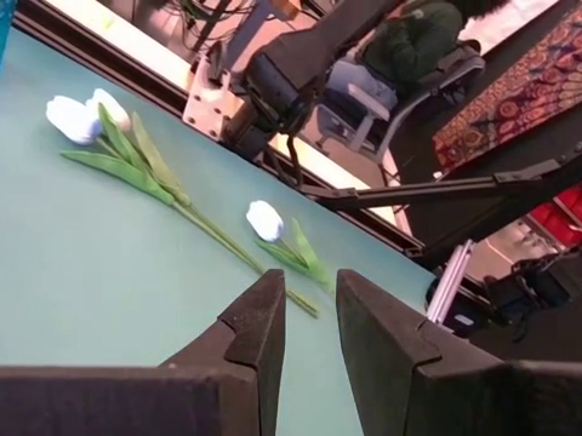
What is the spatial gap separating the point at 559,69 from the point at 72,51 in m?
2.82

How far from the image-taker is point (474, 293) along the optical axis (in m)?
0.75

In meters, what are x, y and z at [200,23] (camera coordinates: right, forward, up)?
(-0.532, 2.287, 1.142)

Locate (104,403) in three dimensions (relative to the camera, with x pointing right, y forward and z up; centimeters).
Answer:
(-1.7, 3.4, -1.7)

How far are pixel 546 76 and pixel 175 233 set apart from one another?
9.295 feet

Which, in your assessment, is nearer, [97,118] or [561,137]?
[97,118]

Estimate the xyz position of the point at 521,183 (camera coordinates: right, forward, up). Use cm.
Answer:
(30.8, 53.1, 4.6)

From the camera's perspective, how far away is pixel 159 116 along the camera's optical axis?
427 mm

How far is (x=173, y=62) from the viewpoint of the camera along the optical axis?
561mm

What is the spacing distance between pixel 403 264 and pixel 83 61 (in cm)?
50.1

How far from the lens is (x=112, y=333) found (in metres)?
0.28

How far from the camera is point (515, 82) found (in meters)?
2.65

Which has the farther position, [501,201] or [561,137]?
[561,137]

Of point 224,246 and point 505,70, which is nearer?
point 224,246

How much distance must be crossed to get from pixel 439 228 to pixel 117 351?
1.689 ft

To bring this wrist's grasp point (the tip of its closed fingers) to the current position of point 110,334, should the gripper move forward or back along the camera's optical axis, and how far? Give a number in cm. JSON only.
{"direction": "forward", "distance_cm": 16.9}

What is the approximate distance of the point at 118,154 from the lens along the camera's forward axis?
1.220ft

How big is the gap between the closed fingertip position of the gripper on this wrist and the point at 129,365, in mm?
232

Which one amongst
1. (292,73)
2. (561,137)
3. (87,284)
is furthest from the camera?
(561,137)

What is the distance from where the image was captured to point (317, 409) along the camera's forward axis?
0.36 metres

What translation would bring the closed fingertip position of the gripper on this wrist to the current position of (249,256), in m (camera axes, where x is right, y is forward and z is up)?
(-0.052, 0.308, -0.021)

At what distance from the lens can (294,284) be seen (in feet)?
1.44

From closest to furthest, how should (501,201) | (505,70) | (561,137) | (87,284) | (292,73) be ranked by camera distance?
(87,284)
(292,73)
(501,201)
(561,137)
(505,70)

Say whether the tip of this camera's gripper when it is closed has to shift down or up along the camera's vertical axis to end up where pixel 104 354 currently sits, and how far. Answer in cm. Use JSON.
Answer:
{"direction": "down", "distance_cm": 7.5}

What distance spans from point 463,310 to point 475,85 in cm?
270.8

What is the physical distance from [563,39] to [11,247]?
3171 millimetres

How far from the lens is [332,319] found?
1.474 feet
